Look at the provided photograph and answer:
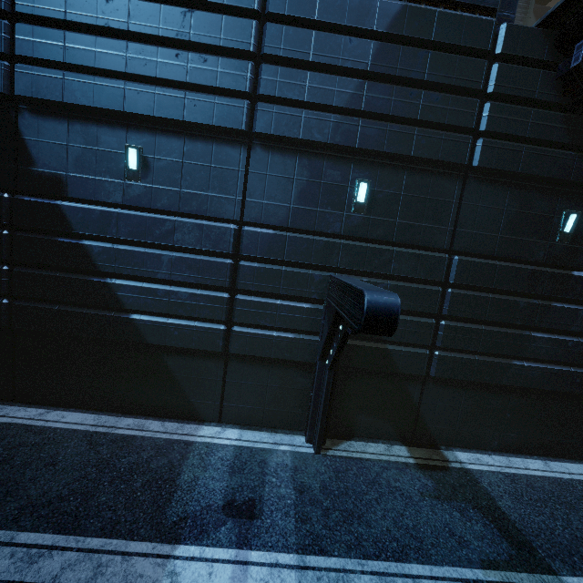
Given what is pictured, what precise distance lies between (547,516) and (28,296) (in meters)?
14.3

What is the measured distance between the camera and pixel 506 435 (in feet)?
30.2

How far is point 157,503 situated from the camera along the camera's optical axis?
19.5 ft

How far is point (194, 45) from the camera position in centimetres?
729

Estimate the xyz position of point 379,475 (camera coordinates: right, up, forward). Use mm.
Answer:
(2282, -4788, 7566)

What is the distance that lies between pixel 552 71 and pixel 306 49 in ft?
21.4

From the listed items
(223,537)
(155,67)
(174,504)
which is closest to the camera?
(223,537)

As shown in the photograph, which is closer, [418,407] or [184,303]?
[184,303]

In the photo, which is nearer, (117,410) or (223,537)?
(223,537)

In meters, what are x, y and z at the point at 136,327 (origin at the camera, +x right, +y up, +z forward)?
(-4.34, -1.00, 8.14)

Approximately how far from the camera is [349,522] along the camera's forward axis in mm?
6102

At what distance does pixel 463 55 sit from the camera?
7.66 metres

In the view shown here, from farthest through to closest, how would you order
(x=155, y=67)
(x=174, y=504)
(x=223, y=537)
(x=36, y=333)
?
1. (x=36, y=333)
2. (x=155, y=67)
3. (x=174, y=504)
4. (x=223, y=537)

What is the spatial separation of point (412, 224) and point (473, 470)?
23.6 feet

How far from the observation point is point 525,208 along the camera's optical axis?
827cm

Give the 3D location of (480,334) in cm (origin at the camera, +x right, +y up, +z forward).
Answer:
(552, -126, 851)

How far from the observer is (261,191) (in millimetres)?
7973

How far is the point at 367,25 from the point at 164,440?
11936 mm

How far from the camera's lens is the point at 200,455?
746 cm

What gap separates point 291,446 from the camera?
8242mm

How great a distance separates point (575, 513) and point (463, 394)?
337cm

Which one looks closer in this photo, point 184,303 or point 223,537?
point 223,537

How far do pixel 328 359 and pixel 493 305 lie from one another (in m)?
5.07
